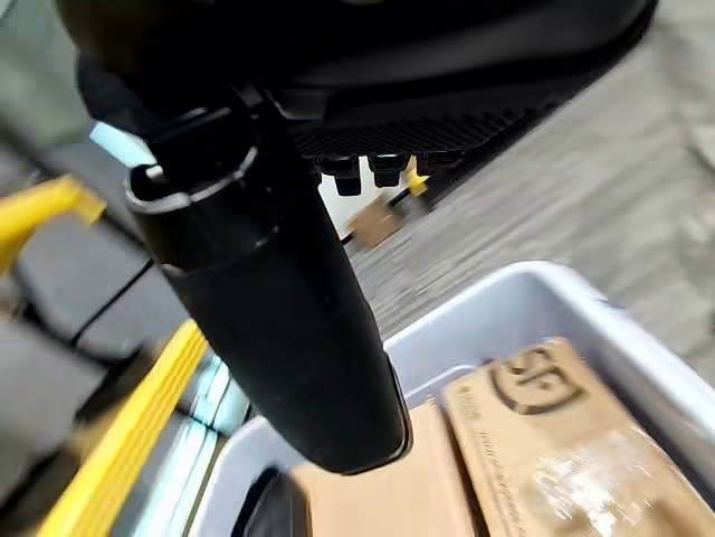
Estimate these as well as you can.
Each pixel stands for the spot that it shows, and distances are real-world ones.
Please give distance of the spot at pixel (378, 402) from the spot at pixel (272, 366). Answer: 34 millimeters.
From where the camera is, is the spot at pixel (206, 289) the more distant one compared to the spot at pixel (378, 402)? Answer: No.
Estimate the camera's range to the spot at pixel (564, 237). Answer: 1099 millimeters.
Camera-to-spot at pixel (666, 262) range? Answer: 824 millimeters.
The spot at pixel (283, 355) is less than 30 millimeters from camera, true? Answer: No.
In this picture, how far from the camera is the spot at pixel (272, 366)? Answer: 75 millimeters.
